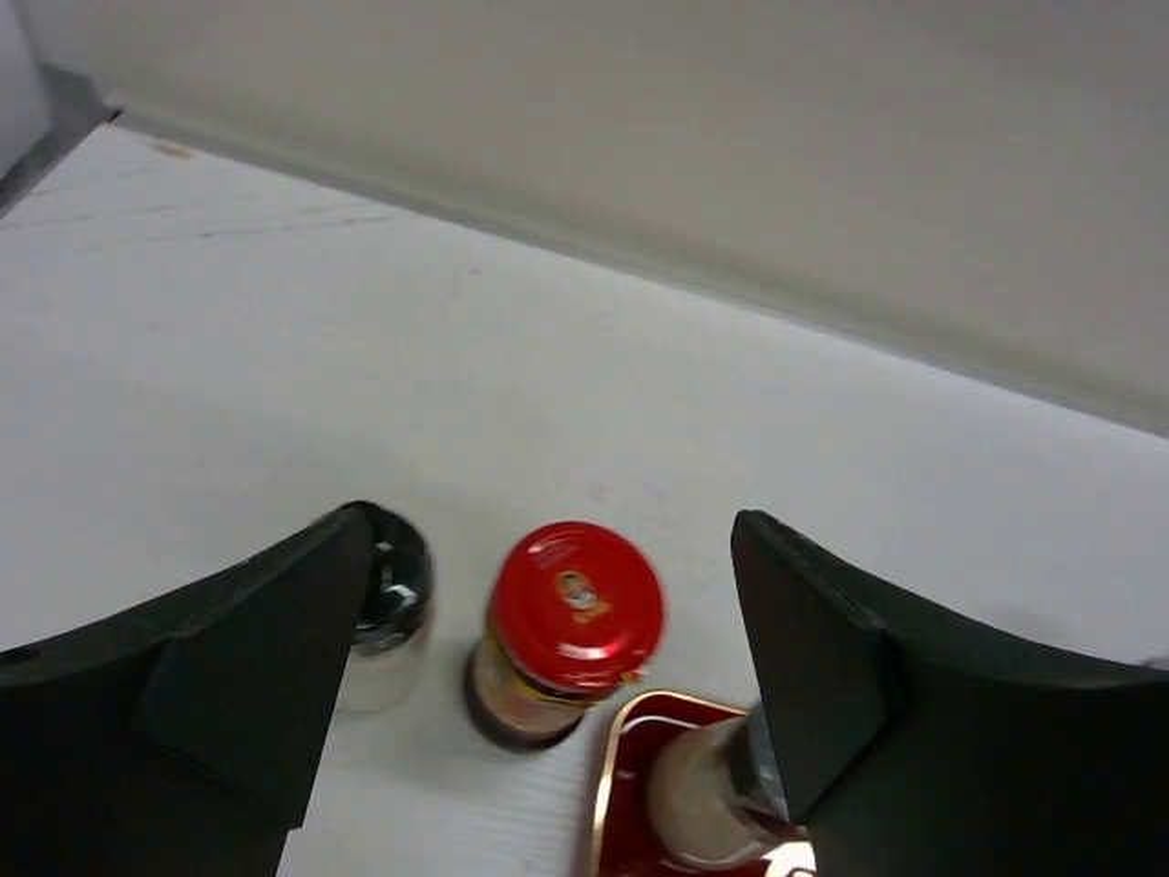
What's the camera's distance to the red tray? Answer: 0.341m
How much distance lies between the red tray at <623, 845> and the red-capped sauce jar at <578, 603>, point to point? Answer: 0.157m
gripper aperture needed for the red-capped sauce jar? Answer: 0.059m
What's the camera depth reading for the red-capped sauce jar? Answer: 0.262m
